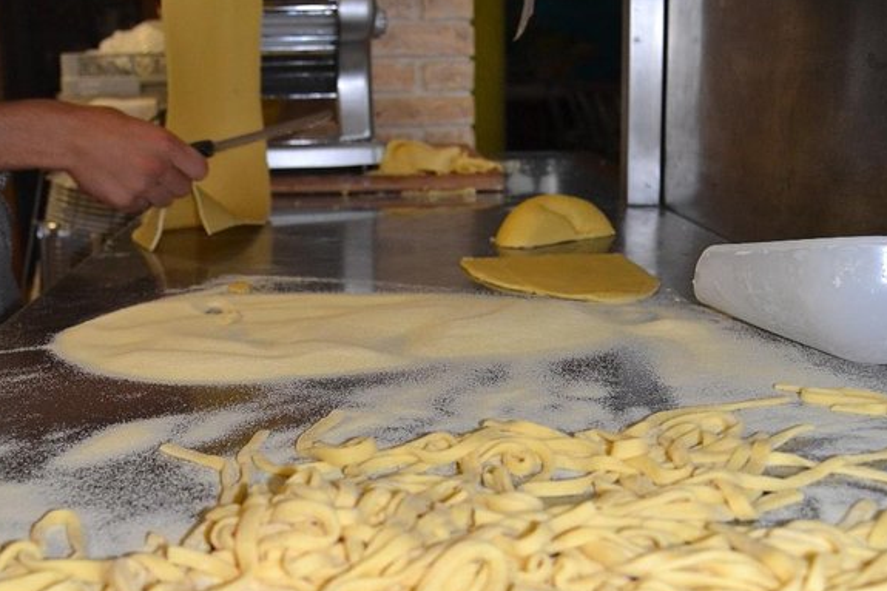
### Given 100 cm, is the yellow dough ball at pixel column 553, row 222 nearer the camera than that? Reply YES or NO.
NO

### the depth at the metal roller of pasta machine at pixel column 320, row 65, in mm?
about 2148 mm

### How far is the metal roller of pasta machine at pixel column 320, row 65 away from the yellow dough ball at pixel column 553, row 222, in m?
about 0.565 m

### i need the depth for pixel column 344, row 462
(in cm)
about 110.3 cm

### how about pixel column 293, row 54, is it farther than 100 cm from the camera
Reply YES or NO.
YES

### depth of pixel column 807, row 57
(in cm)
about 152.9 cm

